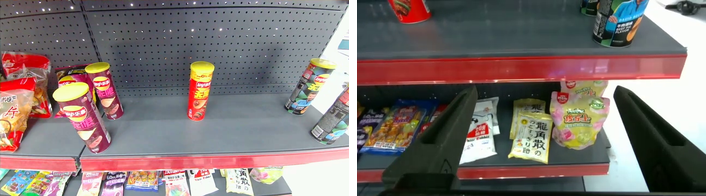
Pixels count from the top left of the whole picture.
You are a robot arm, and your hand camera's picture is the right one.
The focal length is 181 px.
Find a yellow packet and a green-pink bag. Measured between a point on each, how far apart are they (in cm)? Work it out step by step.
Yellow packet: pixel (534, 133), depth ≈ 62.6 cm
Green-pink bag: pixel (580, 120), depth ≈ 54.4 cm
Difference across the image ≈ 14.9 cm
Depth difference = 62.6 − 54.4 = 8.2 cm
Total distance = √(difference across the image² + depth difference²) = √(14.9² + 8.2²) = 17.0 cm
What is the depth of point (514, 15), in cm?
38.8
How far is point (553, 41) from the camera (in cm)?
29.5
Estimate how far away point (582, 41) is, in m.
0.293
